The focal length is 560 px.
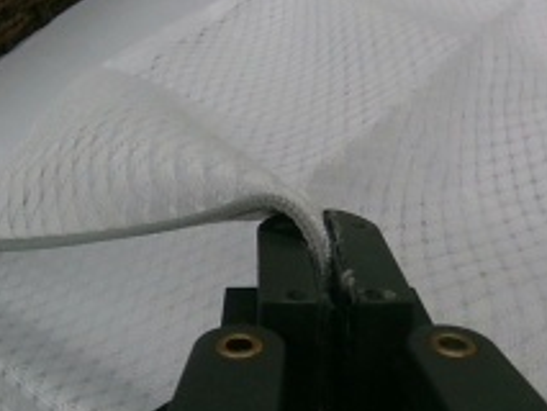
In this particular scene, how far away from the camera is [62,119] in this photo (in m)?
0.238

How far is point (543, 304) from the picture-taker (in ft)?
0.518

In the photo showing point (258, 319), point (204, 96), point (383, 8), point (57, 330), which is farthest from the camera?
point (383, 8)

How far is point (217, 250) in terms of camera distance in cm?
18.0

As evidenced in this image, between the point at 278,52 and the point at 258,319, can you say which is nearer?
the point at 258,319

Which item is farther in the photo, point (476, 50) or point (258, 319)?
point (476, 50)

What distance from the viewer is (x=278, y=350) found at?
0.239 feet

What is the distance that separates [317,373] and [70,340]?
10.8 centimetres

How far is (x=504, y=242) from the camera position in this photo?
176 mm

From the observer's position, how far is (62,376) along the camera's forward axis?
0.508 ft

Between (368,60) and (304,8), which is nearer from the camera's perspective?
(368,60)

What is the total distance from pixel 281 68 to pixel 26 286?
0.142m

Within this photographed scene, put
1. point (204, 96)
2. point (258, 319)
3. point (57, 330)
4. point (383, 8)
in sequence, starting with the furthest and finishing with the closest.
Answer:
1. point (383, 8)
2. point (204, 96)
3. point (57, 330)
4. point (258, 319)

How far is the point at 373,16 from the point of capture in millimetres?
275

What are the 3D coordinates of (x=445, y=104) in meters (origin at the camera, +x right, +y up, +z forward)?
(0.069, 0.040, 0.226)

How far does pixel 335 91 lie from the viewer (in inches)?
9.38

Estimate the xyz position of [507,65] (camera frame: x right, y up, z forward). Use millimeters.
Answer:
(100, 59, 240)

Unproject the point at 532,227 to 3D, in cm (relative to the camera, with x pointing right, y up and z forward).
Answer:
(8.4, -0.7, 17.9)

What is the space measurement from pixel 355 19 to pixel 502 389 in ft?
0.786

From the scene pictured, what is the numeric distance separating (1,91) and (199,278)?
159mm

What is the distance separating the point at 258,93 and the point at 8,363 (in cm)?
14.4

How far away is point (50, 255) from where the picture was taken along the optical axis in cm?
18.6

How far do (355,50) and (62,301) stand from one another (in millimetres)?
167
